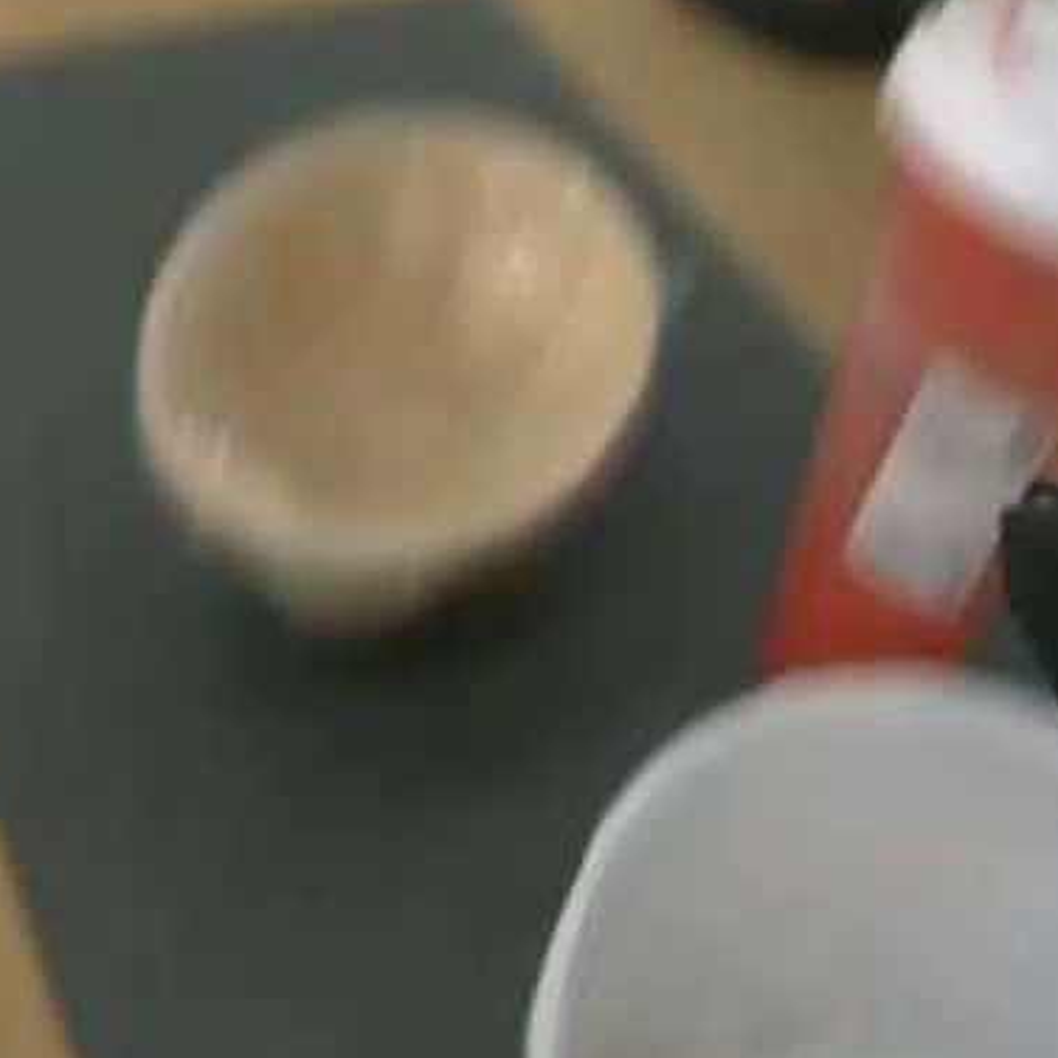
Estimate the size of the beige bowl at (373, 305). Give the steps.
True size ≈ 15.9 cm
Edges: (279, 142), (516, 554)
Apparent size = sqrt((516 - 279)^2 + (554 - 142)^2) = 475 px
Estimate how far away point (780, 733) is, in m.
0.346
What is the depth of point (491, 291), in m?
0.540
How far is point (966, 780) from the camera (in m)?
0.361
